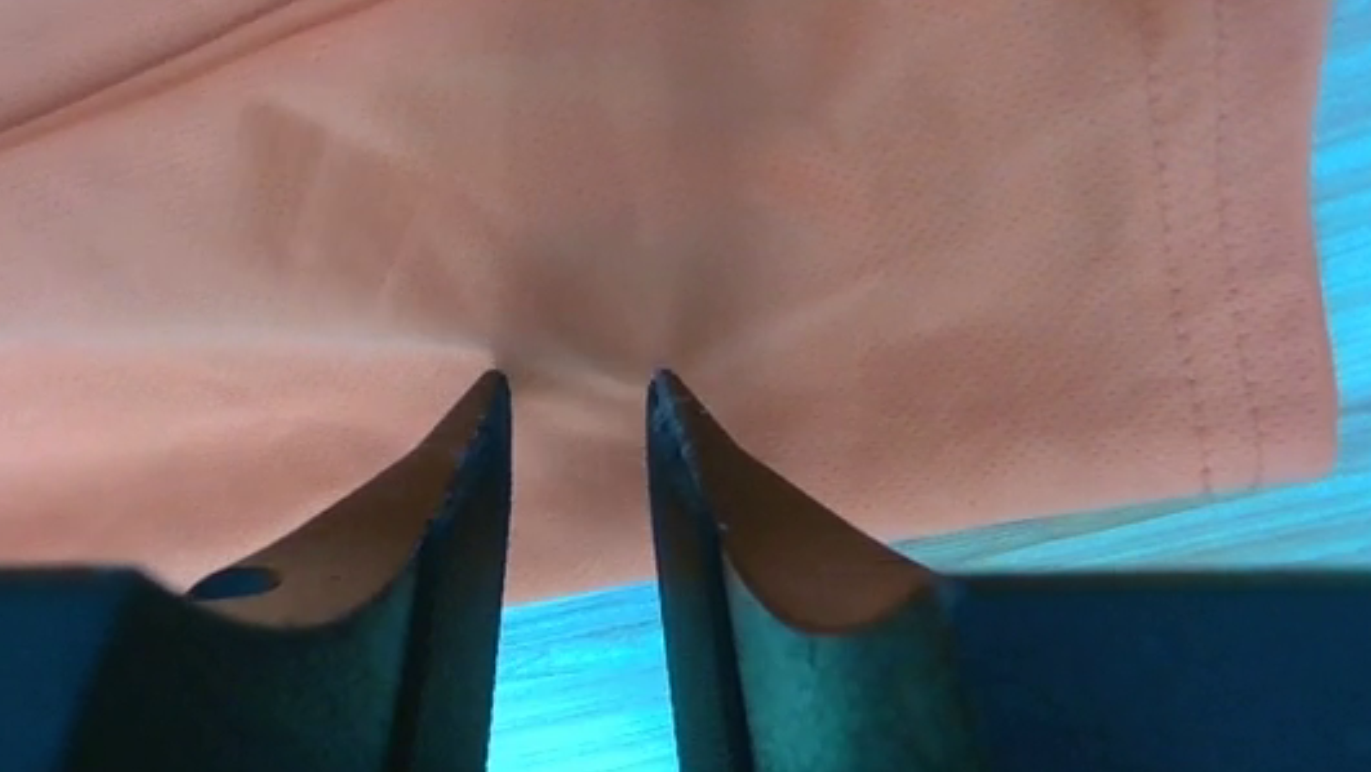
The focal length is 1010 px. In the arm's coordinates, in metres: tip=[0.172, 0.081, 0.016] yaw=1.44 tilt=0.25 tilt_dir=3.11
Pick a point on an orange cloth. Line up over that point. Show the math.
Orange cloth: pixel (293, 40)
Spot straight below the gripper: (581, 378)
Gap right in the image ≈ -0.034 m
Gap up in the image ≈ 0.054 m
Image right, in the arm's axes = (cos(yaw), sin(yaw)) = (cos(1.44), sin(1.44)) = (0.130, 0.991)
Image up, in the arm's axes = (-sin(yaw), cos(yaw)) = (-0.991, 0.130)
Move = gap right · image right + gap up · image up = -0.034 · (0.130, 0.991) + 0.054 · (-0.991, 0.130) = (-0.058, -0.027) m
New position = tip + move = (0.172, 0.081) + (-0.058, -0.027) = (0.114, 0.054) m
Length of the move = √((-0.058)² + (-0.027)²) = 0.064 m
Lined up already (within 0.02 m)? 0.064 ≥ 0.02, so no
